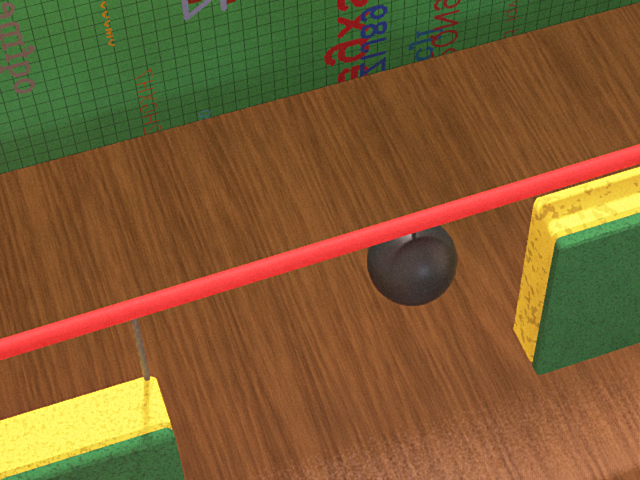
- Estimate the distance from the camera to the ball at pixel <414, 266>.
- Approx. 0.542 meters
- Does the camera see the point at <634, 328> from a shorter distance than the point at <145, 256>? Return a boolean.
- True
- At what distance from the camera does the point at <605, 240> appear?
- Approx. 0.549 meters
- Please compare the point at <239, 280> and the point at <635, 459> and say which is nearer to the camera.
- The point at <239, 280>
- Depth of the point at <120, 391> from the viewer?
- Approx. 0.554 meters
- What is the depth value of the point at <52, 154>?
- Approx. 0.873 meters
